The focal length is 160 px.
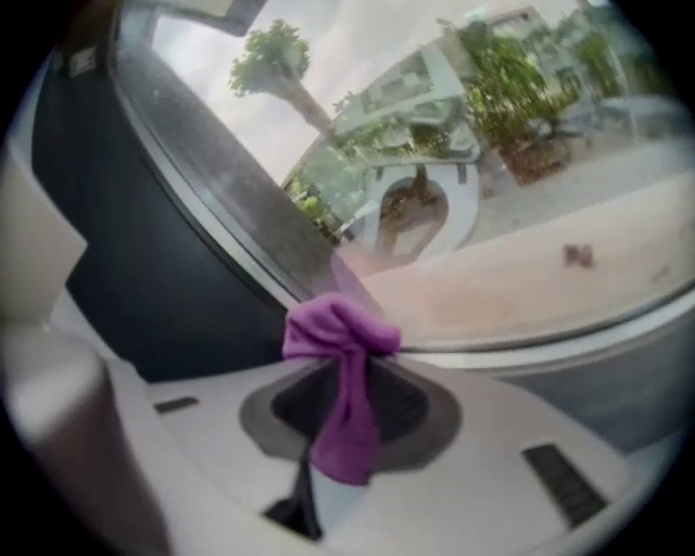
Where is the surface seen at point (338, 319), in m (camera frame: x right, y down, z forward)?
(-0.008, 0.029, 0.102)

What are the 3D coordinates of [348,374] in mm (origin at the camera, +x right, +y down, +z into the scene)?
(-2, 69, 103)

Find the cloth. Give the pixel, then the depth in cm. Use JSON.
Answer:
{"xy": [342, 336], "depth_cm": 10.1}

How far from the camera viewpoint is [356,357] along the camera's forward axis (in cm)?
10.3

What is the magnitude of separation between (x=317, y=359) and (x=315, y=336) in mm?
15

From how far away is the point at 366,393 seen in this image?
3.98 inches

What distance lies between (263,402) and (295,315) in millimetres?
59

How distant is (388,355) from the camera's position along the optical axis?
9.7cm

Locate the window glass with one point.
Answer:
[521,250]

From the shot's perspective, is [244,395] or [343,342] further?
[343,342]

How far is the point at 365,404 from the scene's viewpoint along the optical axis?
3.87 inches

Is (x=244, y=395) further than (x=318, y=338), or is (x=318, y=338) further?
(x=318, y=338)

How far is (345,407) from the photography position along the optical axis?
0.325ft

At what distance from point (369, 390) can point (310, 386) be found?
0.157 ft

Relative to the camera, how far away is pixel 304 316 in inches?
4.01

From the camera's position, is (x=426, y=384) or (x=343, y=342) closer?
(x=426, y=384)

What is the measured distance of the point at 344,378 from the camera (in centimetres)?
10.3

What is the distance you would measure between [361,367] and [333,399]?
3.1 cm

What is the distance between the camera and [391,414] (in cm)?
7.5
